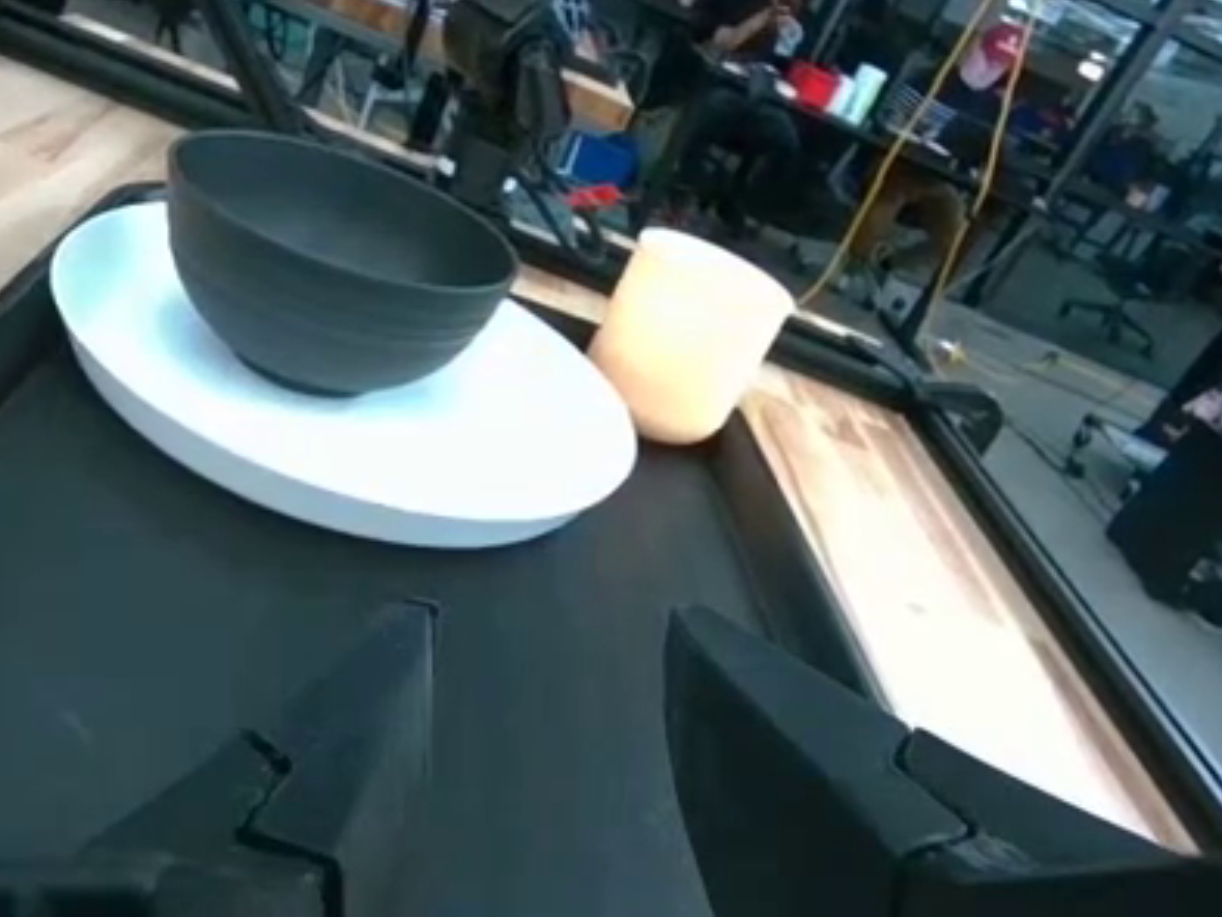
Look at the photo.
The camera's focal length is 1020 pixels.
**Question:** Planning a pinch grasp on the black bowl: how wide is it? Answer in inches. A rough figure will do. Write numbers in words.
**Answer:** Five inches.

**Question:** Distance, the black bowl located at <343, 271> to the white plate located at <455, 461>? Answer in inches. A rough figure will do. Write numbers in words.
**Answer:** Four inches.

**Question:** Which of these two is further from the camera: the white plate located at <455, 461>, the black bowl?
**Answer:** The white plate.

